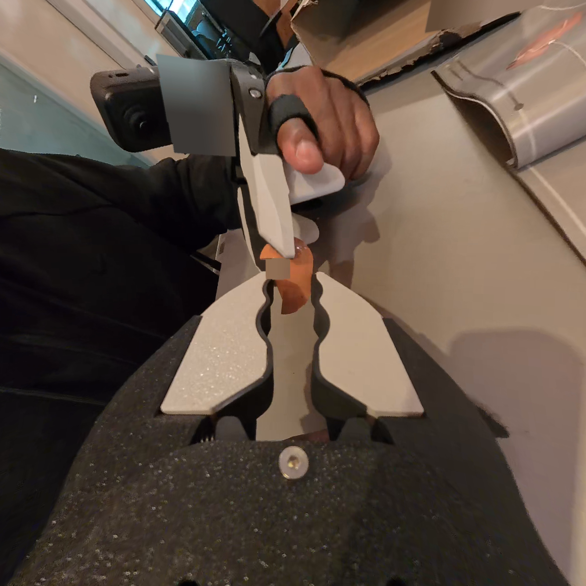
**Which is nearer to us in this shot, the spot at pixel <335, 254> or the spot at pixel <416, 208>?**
spot at pixel <416, 208>

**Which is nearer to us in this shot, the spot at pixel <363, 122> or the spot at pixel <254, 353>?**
spot at pixel <254, 353>

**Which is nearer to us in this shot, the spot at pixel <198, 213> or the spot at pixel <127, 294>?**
spot at pixel <127, 294>

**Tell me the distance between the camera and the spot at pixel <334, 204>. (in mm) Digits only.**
248

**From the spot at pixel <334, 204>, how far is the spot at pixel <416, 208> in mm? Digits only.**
85

